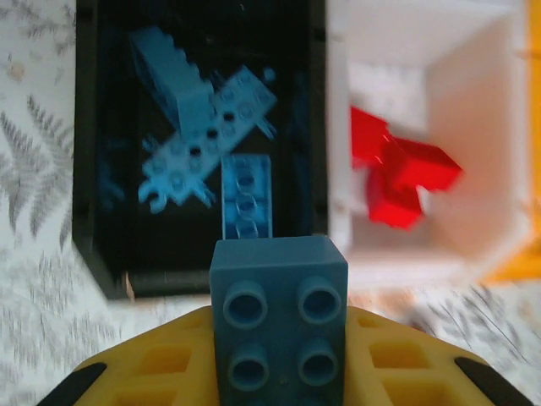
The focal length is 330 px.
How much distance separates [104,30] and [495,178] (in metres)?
0.23

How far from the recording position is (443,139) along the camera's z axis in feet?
0.80

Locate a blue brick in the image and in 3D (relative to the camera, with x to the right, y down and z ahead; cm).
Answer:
[279, 321], at (0.1, 2.6, 7.2)

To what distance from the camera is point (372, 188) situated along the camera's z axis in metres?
0.24

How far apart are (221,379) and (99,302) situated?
0.19 m

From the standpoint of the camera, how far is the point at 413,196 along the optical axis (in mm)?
224

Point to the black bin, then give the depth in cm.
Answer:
(83, 127), 14.8 cm

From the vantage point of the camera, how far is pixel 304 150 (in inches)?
7.02

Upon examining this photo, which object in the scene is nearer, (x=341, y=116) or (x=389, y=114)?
(x=341, y=116)

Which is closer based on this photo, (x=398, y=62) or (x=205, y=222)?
(x=205, y=222)

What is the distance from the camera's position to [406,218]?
22.4cm

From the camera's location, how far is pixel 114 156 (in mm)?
176

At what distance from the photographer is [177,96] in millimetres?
176

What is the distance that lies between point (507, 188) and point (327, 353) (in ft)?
0.59

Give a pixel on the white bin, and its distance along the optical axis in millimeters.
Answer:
(473, 110), 218 millimeters

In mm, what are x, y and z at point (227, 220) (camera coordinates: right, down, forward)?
(-29, 11, 210)

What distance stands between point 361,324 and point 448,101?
21.8cm

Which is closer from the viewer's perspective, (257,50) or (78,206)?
(78,206)

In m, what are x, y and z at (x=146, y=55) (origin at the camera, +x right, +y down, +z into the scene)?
(-0.072, -0.084, 0.185)

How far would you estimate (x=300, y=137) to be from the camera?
18.6 cm
